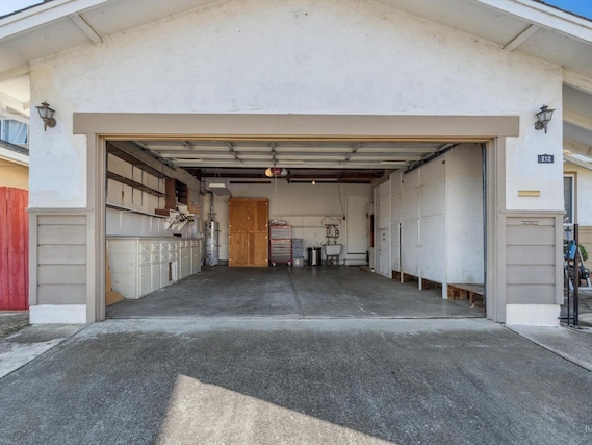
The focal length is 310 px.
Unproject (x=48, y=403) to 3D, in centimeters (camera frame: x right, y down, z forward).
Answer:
(-171, 125, 211)

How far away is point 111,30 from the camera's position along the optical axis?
12.6ft

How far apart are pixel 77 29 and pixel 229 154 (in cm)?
298

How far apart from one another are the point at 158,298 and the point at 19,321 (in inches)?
74.5

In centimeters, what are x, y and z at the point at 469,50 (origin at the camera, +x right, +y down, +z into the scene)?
(221, -219, 406)

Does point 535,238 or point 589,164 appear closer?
point 535,238

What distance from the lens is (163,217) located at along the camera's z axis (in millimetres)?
7818

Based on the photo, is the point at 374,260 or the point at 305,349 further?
the point at 374,260

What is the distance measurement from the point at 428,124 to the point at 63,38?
458cm

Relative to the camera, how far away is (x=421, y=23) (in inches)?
160

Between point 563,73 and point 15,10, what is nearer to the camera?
point 15,10

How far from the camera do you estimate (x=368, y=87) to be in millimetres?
4034

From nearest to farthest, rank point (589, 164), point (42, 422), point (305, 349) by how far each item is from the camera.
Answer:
1. point (42, 422)
2. point (305, 349)
3. point (589, 164)

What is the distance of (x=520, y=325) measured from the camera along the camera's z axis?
401 centimetres

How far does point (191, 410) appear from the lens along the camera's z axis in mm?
2058

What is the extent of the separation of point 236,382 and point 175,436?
69 centimetres

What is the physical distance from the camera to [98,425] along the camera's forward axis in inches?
74.0

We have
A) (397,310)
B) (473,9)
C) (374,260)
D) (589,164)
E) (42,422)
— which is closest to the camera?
(42,422)

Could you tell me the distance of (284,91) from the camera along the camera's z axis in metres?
4.00

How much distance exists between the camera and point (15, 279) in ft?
14.3

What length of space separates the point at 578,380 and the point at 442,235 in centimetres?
342

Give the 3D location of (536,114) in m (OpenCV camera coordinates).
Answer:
(3.02, -1.36, 4.02)

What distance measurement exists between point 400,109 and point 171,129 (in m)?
2.95
